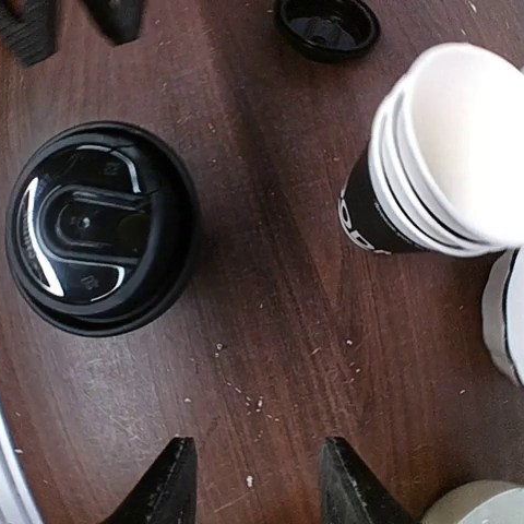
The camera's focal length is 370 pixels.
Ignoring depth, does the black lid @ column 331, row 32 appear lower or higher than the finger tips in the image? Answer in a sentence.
The black lid @ column 331, row 32 is higher in the image.

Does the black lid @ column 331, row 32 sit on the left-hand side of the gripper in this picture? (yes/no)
No

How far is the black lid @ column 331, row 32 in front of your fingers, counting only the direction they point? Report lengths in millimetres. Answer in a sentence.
In the pointing direction, the distance still to close between the jaws and the black lid @ column 331, row 32 is 260 millimetres.

